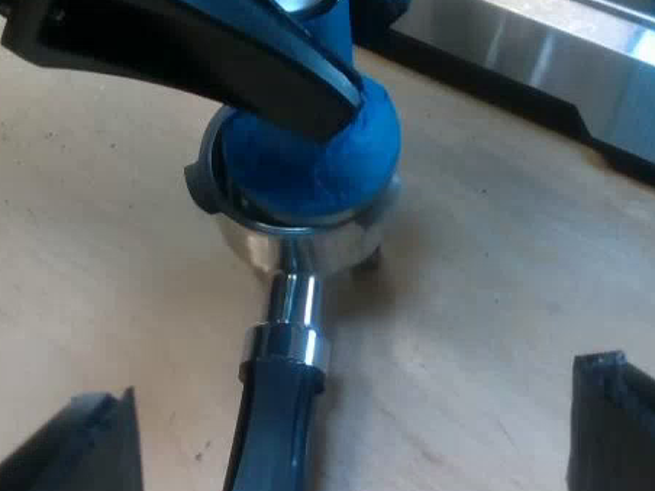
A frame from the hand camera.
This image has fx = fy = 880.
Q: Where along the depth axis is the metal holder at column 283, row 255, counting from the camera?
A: 26 cm
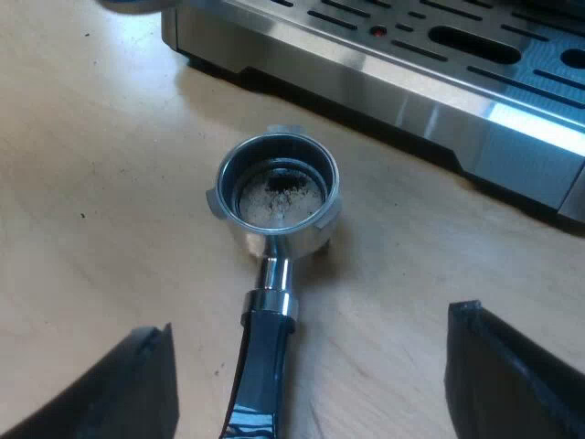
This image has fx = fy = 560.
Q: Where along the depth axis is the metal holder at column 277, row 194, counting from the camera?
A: 28 cm
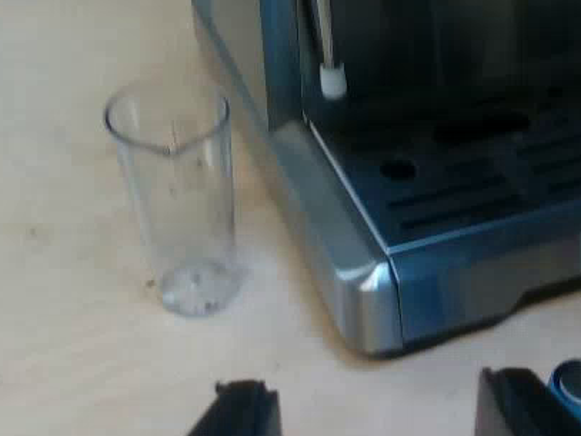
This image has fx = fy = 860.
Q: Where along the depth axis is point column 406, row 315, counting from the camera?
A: 39 cm
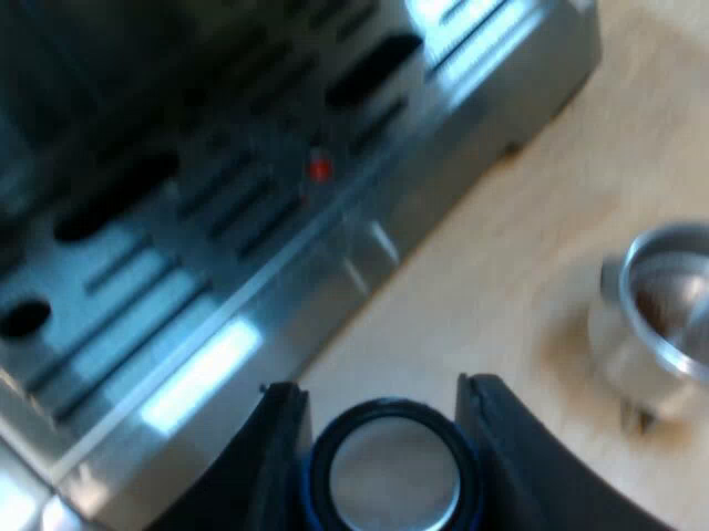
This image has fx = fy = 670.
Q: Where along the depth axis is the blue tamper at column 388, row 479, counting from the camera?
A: 9 cm
